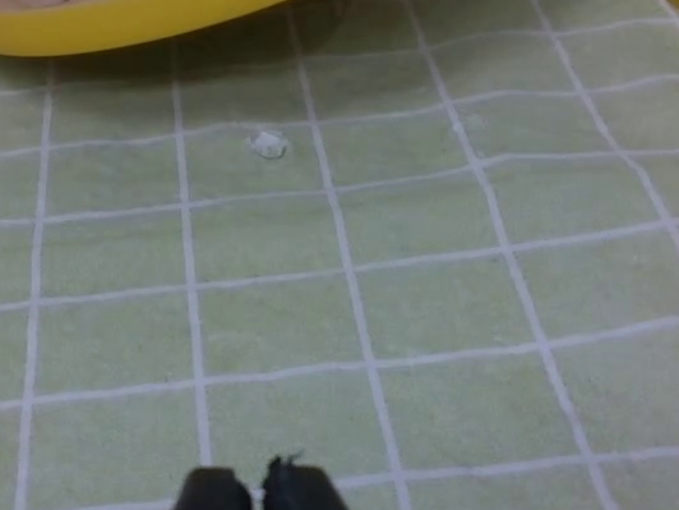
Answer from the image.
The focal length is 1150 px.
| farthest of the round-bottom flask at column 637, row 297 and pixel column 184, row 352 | can't see any round-bottom flask |
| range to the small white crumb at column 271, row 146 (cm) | 39.6 |
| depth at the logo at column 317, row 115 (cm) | not found |
